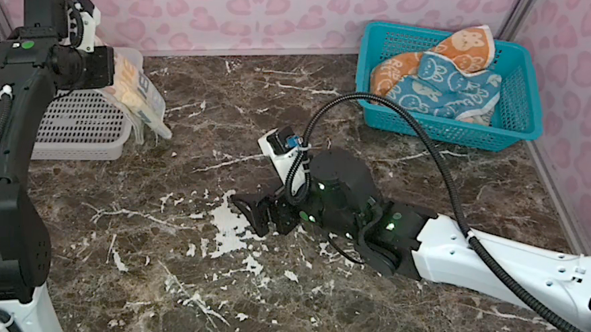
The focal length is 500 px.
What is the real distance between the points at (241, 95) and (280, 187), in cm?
46.6
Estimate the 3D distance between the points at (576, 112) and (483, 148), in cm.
19.0
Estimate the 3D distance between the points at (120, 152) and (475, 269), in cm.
70.8
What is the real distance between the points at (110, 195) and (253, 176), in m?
0.286
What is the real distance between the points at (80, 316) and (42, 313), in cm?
29.5
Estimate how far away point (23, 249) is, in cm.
49.4
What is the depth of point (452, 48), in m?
1.111
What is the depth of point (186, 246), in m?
0.920
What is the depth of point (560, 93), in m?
1.057
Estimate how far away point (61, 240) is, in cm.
93.2
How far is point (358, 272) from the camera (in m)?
0.886
